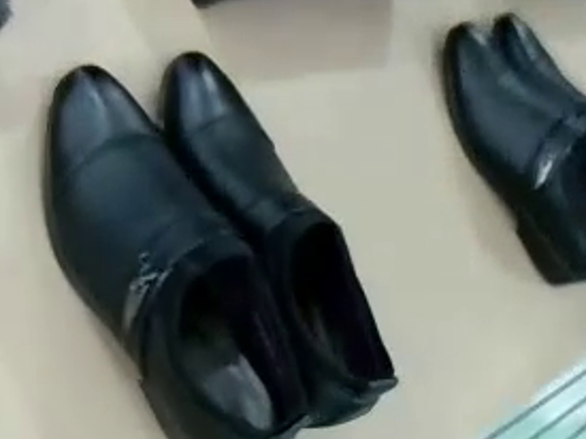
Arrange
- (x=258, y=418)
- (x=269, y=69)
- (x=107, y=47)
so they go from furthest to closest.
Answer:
(x=269, y=69) → (x=107, y=47) → (x=258, y=418)

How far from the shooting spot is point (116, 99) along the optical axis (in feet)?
1.57

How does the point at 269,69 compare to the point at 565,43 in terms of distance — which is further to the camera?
the point at 565,43

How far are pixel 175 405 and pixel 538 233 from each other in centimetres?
40.4

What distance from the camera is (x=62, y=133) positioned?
46.6 cm

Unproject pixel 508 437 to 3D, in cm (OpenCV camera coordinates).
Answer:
(24.0, 24.0, 81.3)

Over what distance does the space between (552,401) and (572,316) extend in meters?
0.20

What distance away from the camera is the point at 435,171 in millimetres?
672

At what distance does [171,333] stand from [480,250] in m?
0.35

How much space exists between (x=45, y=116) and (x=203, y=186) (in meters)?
0.12

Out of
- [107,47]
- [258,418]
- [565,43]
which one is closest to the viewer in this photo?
[258,418]

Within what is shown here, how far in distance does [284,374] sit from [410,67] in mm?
371

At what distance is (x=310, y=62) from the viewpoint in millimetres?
636

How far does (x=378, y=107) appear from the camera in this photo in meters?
0.66

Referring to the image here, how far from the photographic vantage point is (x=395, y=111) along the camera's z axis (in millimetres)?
670

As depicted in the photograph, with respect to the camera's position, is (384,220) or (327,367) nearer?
(327,367)

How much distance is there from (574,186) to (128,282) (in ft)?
1.37

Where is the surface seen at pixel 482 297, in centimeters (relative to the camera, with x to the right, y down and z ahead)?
(16.4, 6.6, 65.3)

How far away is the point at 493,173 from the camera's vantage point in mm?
696

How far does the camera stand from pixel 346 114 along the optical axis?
2.092 feet

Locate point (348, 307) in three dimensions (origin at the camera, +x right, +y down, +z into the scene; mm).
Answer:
(34, 54, 472)

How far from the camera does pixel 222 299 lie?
433 millimetres

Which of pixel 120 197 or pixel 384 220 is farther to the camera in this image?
pixel 384 220
